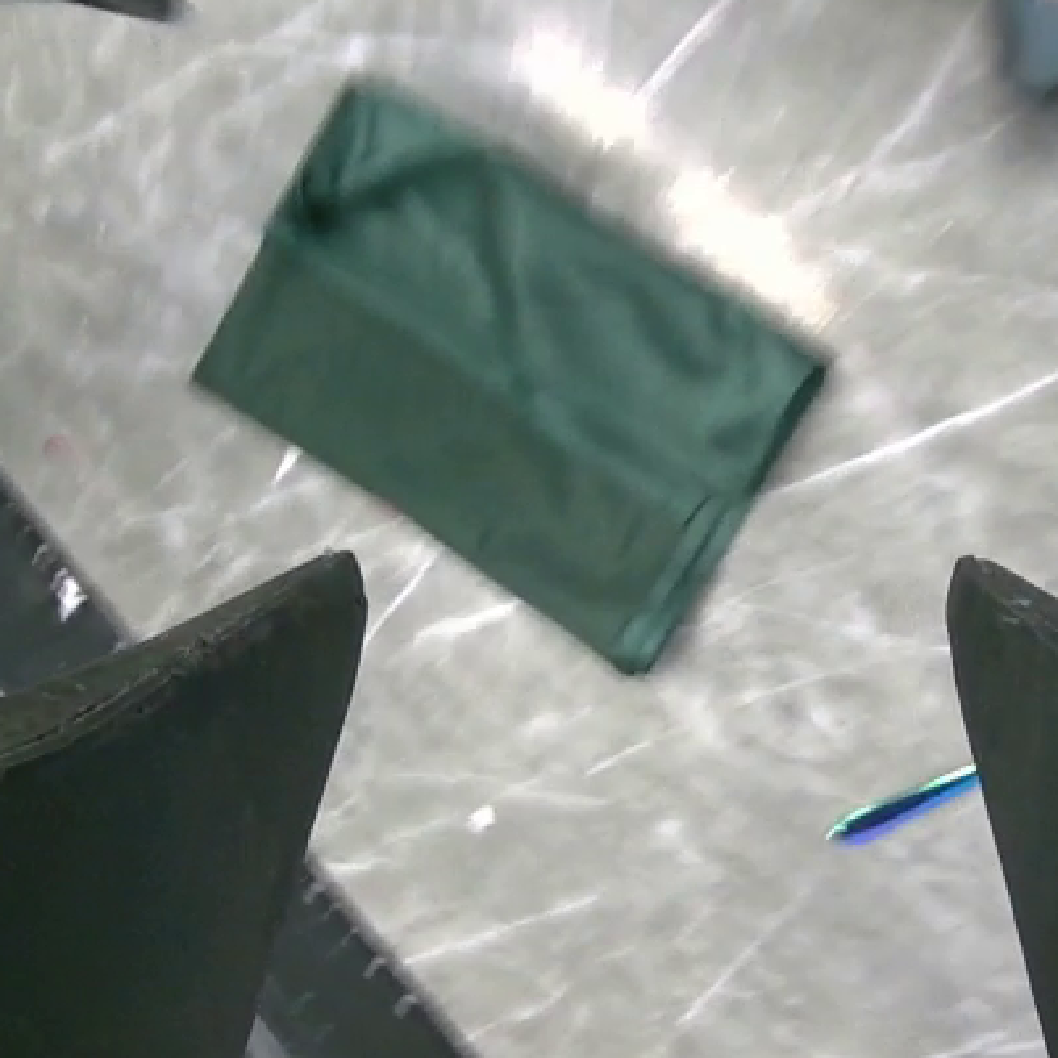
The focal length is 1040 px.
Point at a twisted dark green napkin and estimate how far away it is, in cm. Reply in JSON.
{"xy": [488, 353], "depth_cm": 44.0}
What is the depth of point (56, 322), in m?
0.488
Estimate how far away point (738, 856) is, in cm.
42.0
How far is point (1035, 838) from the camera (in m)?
0.113
